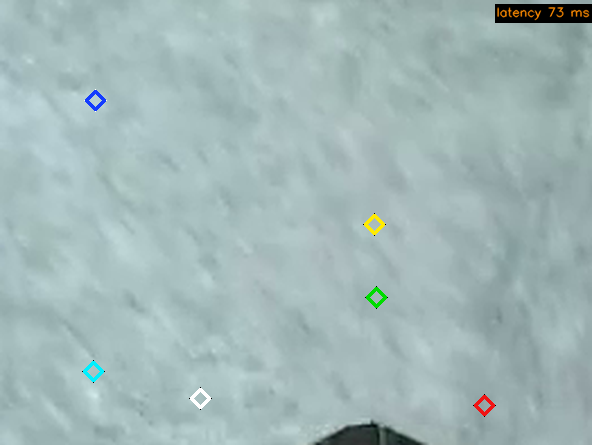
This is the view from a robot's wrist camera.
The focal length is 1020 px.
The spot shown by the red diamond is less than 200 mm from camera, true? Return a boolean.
false
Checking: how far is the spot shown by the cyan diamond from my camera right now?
287 mm
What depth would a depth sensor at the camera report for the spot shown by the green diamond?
256 mm
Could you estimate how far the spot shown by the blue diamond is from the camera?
282 mm
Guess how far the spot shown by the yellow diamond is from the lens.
255 mm
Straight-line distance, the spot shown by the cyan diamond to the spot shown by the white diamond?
32 mm
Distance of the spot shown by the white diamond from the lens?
276 mm
